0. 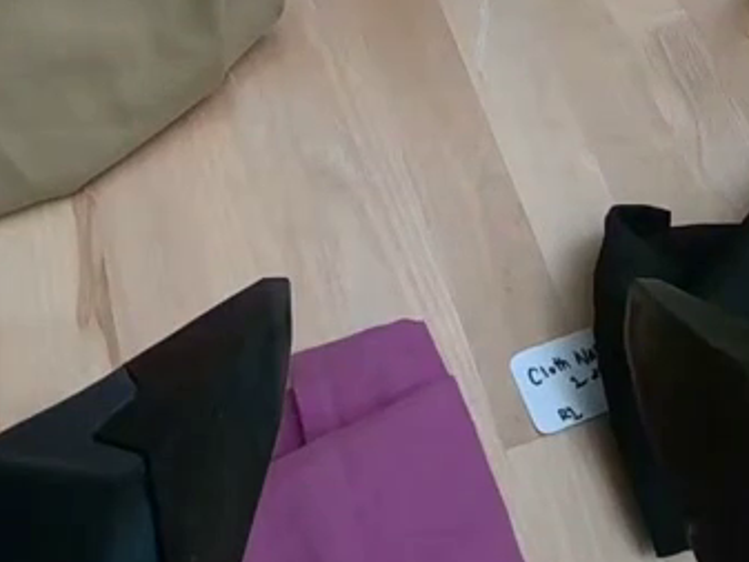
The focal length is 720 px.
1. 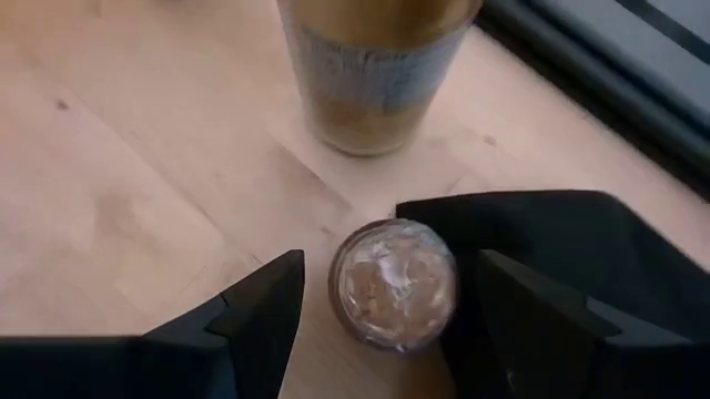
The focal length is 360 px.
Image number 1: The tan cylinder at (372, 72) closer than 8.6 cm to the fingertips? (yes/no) yes
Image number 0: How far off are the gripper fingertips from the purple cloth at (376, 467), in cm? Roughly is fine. 16 cm
